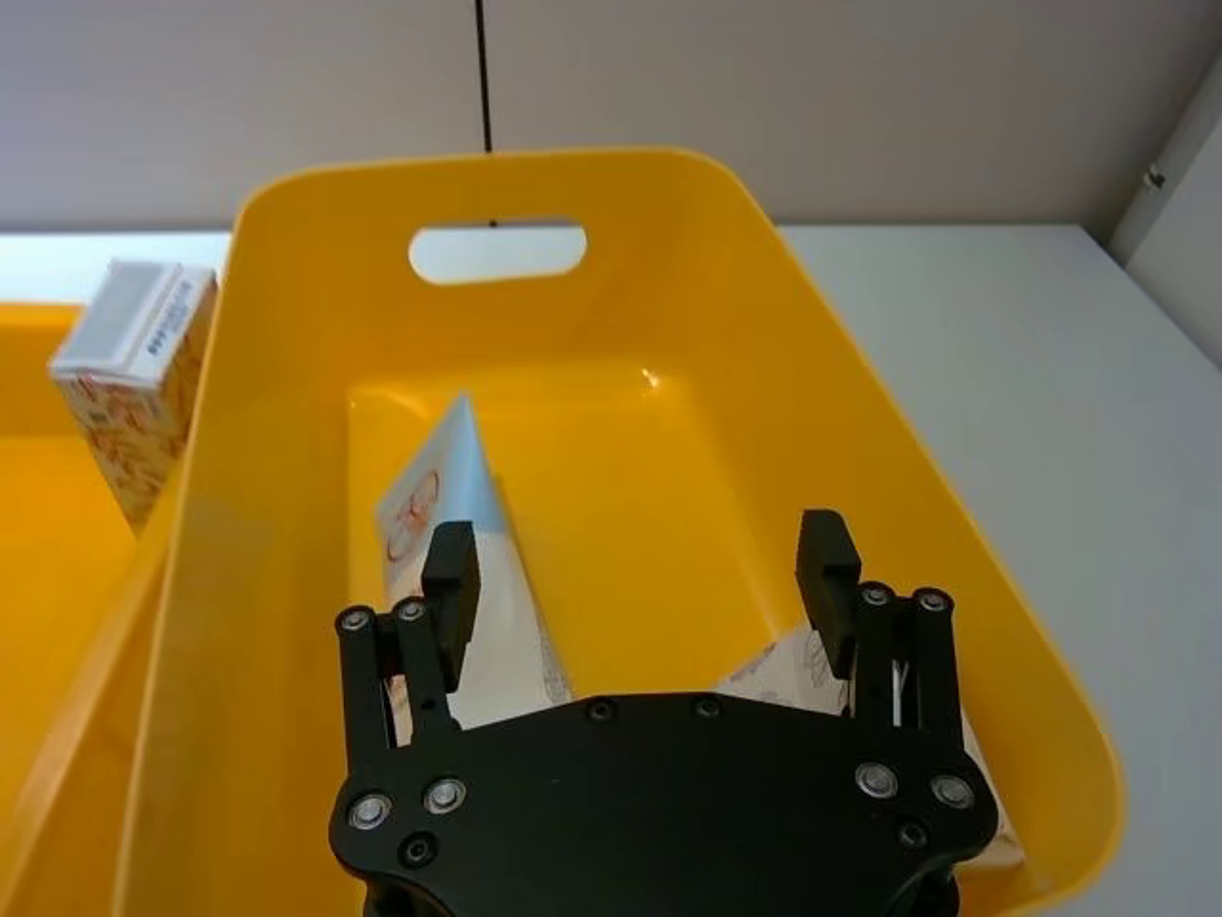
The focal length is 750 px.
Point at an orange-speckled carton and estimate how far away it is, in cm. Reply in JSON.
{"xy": [125, 371], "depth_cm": 23.7}
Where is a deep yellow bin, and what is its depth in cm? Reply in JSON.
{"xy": [673, 392], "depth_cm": 39.3}
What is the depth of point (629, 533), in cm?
33.2
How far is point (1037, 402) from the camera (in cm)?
41.3
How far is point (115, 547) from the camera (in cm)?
30.9
